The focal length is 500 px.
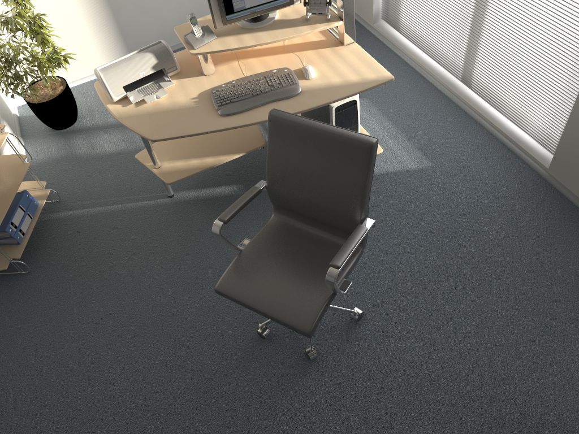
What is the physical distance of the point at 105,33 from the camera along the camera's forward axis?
4127 mm

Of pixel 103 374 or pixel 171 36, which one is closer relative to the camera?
pixel 103 374

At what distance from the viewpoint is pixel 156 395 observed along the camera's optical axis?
8.13 ft

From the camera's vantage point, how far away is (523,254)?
8.98 feet

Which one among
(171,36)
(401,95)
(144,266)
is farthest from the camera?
(171,36)

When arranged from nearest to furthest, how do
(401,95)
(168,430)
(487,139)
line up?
1. (168,430)
2. (487,139)
3. (401,95)

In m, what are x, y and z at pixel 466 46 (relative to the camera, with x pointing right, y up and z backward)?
(1.18, 1.14, -3.35)

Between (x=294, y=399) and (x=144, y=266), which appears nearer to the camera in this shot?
(x=294, y=399)

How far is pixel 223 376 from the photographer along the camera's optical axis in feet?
8.20

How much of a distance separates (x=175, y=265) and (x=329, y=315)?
3.19ft

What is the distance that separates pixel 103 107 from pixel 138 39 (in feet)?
2.33

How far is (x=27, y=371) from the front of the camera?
2.64 meters

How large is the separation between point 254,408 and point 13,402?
4.07ft

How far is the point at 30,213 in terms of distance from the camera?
3.13 m

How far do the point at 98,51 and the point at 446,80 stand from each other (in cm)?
283

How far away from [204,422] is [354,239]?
1160mm

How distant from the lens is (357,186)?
2042 millimetres

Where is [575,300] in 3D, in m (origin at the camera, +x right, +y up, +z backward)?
(1.45, -0.42, -2.53)

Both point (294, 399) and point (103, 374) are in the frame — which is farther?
point (103, 374)

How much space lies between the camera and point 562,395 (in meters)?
2.26

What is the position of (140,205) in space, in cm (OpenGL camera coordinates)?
(-98, 8, -331)

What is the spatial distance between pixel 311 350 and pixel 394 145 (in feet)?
5.20

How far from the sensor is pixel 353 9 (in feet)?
9.07
